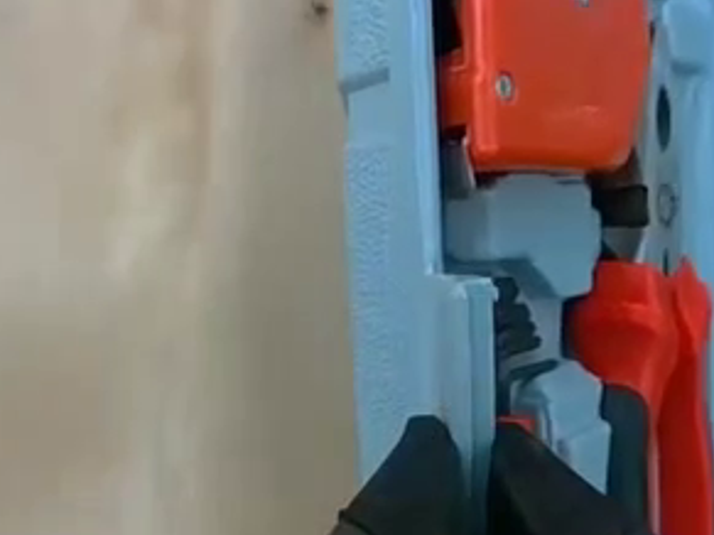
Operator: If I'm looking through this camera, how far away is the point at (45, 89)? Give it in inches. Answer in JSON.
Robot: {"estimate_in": 5.3}
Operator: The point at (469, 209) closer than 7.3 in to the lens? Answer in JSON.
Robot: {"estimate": true}
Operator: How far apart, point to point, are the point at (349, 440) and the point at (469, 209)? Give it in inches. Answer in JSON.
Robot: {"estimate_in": 2.8}
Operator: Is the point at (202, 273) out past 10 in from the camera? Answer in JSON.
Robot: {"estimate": false}
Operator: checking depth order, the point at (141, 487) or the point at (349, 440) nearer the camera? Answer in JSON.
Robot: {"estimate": "point at (141, 487)"}
